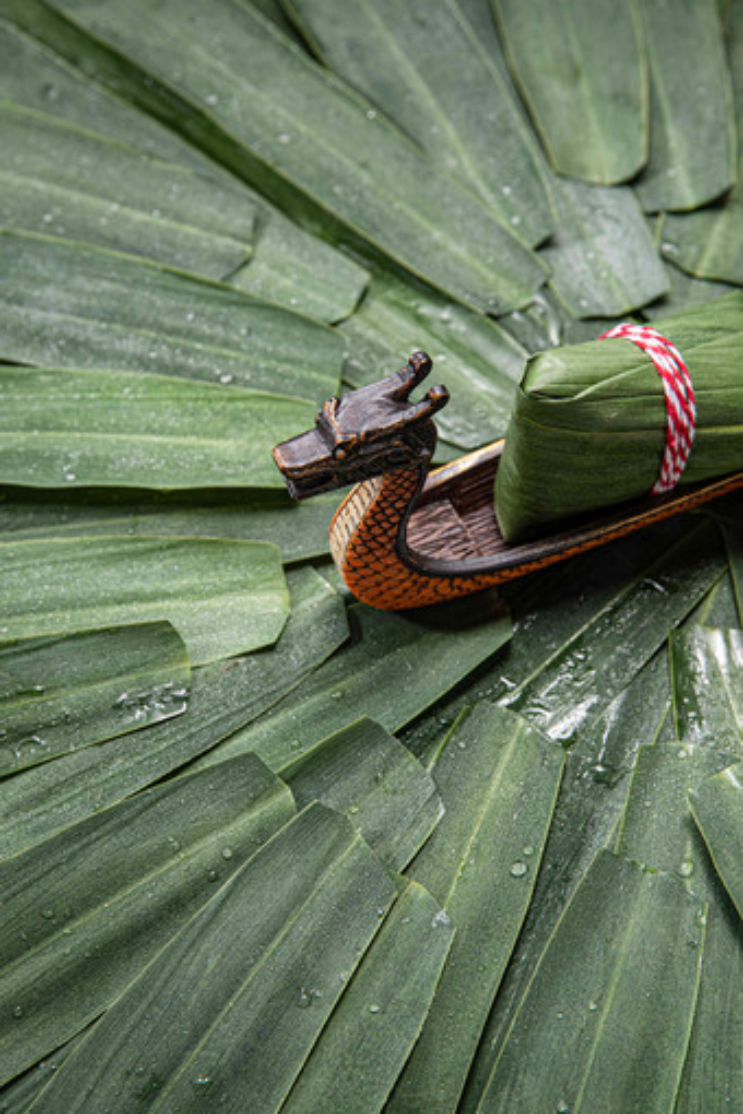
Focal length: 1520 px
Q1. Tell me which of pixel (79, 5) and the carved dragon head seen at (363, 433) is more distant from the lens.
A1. Pixel (79, 5).

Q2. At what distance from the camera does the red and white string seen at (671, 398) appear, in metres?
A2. 0.416 m.

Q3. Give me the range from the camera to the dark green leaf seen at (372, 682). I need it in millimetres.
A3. 422 mm.

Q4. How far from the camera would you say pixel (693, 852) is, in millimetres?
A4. 394 mm.

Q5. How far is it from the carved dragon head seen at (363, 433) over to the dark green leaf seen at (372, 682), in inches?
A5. 3.1 in.

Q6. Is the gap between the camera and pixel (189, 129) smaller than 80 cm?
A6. Yes.

